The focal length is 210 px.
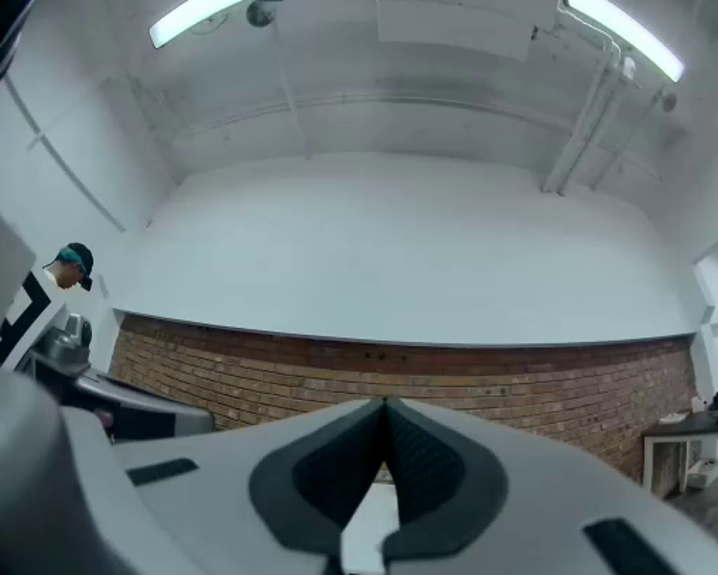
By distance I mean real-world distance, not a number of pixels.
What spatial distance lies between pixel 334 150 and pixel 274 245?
3.860 feet

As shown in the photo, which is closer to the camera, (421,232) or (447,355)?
(447,355)

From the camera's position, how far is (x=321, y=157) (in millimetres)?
1888

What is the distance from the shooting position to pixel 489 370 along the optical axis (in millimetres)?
973

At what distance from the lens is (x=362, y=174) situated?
1.666 metres

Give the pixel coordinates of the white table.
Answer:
(371, 520)

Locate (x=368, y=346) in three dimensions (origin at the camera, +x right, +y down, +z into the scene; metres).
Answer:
(0.047, 0.323, 1.137)

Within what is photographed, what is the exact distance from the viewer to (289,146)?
188.2 centimetres

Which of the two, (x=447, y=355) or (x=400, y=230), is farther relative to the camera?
(x=400, y=230)

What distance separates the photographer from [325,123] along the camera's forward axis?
1.660 m

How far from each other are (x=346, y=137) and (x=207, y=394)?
2.259 meters

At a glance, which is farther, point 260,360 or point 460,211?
point 460,211

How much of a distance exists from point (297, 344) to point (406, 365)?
24.45 inches

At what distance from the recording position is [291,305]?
1.151 metres

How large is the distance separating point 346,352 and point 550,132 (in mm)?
2487

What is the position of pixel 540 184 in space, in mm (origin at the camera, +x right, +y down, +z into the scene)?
(1643, -983, 1460)

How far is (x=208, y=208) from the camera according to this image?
1.758 meters

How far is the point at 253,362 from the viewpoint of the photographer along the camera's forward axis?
1.174m
